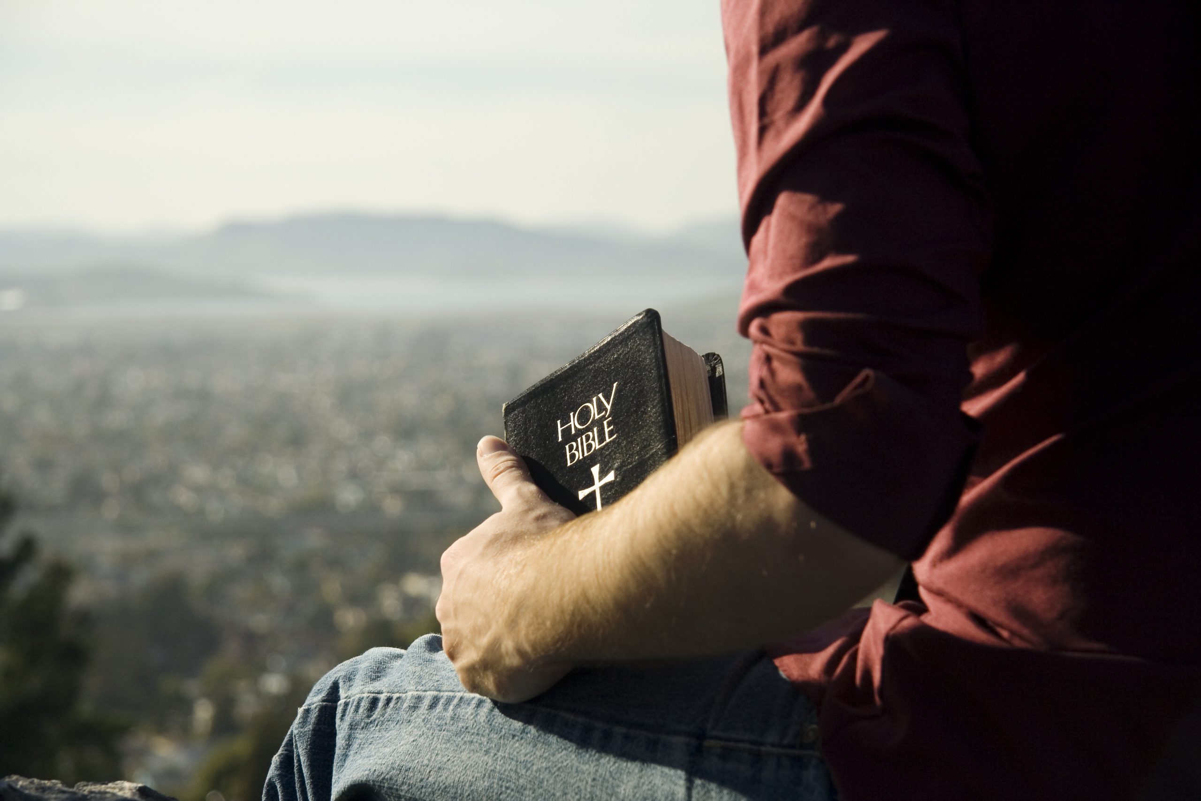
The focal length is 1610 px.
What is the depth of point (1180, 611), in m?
0.813
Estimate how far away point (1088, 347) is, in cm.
82.0
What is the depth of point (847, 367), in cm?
78.5
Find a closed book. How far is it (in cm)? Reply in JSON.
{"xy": [614, 415], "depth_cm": 99.8}
